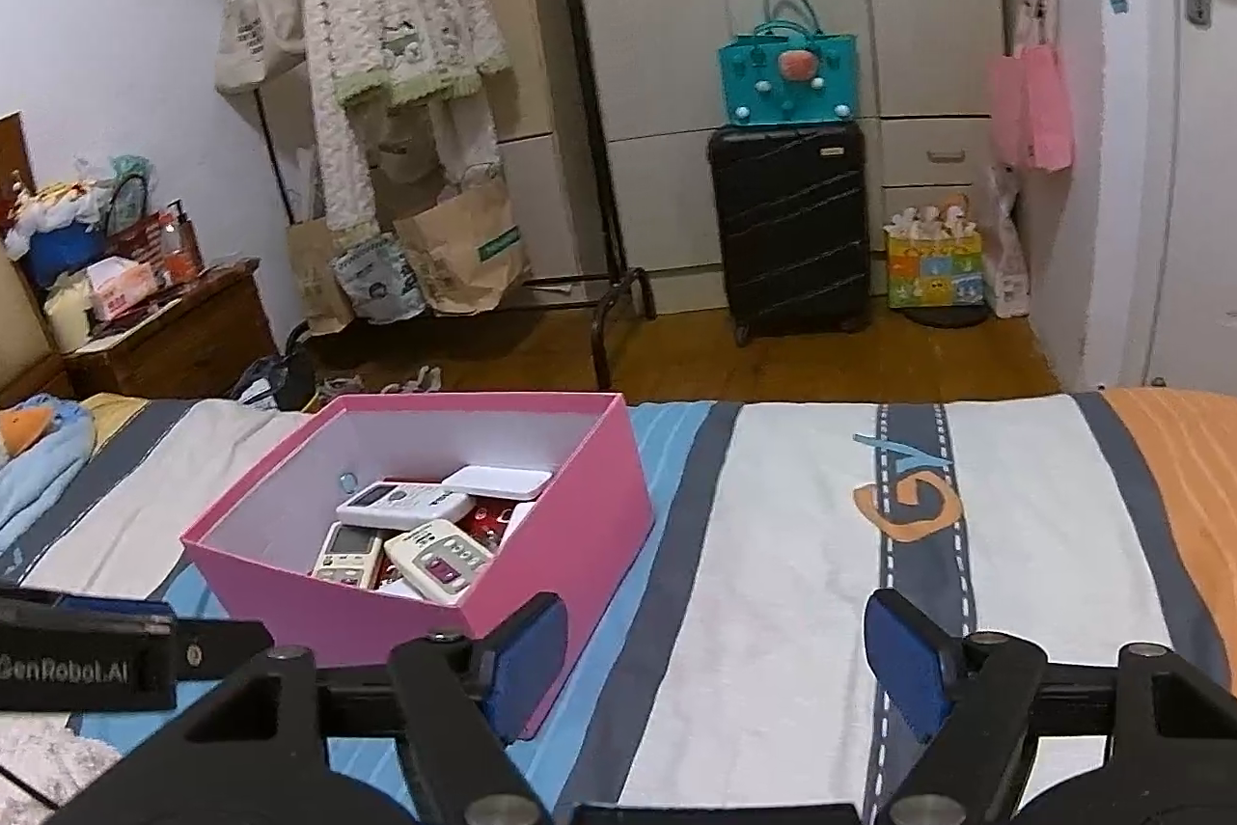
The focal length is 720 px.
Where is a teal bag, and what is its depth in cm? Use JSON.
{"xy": [783, 73], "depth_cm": 140.5}
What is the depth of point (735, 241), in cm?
163.0
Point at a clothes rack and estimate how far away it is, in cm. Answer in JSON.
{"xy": [623, 278], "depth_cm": 173.3}
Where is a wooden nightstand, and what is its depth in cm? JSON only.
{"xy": [200, 343], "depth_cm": 112.9}
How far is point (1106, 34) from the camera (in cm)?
93.1
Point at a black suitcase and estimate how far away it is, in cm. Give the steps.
Position in the image: (789, 191)
Endpoints: (720, 238), (867, 219)
Span in the image = √((867 - 720)² + (238 - 219)²) = 148 px
Real span ≈ 34.6 cm
Distance = focal length × real span / span in the image = 720 × 34.6 / 148 = 168.3 cm
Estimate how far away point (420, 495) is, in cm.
53.3
